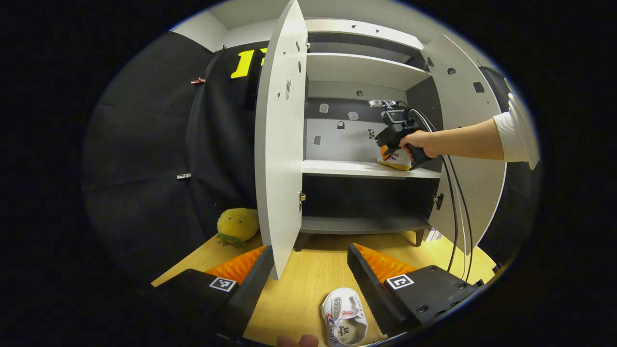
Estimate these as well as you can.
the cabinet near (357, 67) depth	44.1 cm
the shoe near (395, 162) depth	41.7 cm
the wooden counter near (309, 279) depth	33.2 cm
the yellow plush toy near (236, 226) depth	46.5 cm
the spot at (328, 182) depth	69.3 cm
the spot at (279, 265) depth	22.3 cm
